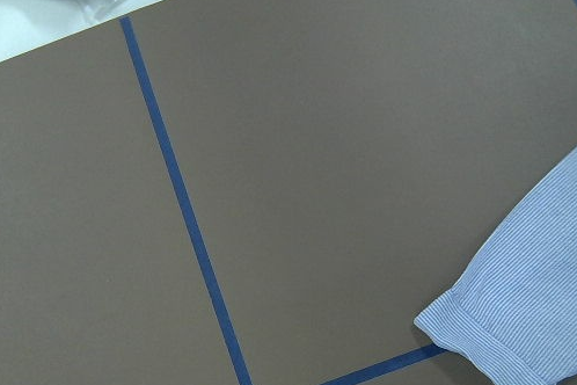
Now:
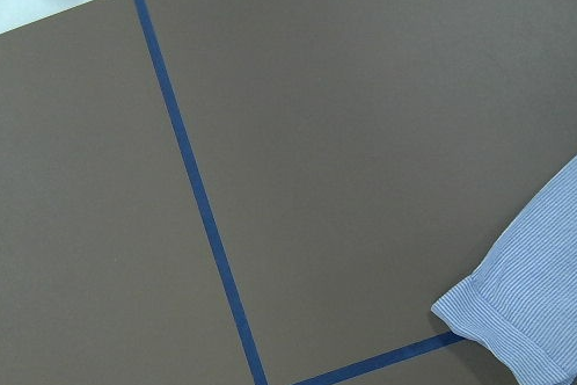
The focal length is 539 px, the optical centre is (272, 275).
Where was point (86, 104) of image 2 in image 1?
[78, 131]
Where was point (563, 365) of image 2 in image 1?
[543, 375]
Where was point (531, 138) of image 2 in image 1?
[507, 155]
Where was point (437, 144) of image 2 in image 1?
[416, 162]
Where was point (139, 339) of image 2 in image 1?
[131, 357]
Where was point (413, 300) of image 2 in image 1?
[396, 314]
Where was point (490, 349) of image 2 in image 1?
[471, 360]
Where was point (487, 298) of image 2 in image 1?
[467, 311]
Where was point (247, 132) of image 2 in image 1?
[233, 154]
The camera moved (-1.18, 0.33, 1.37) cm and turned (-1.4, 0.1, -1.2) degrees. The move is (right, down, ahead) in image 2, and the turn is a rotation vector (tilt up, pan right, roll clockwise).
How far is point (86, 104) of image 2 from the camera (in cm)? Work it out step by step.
In image 1: (78, 131)
Lens distortion: small
Without the rotation = (78, 131) rotated by (1.4, -0.1, 1.2) degrees = (79, 113)
Shift in y = 113 - 104 = 9 px, too small to triangulate
Depth: about 48.6 cm
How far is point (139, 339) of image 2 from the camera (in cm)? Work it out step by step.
In image 1: (131, 357)
Lens distortion: small
Without the rotation = (131, 357) rotated by (1.4, -0.1, 1.2) degrees = (129, 341)
Shift in x = 129 - 139 = -10 px
Pixels from centre = 129 - 272 = -143 px
Depth = (focal length * move right - pixels from centre * move ahead) / shift = (539 * (-1.18) - (-143) * 1.37) / (-10) = (-636.02 - (-195.91)) / (-10) = -440.11 / (-10) = 44.0 cm
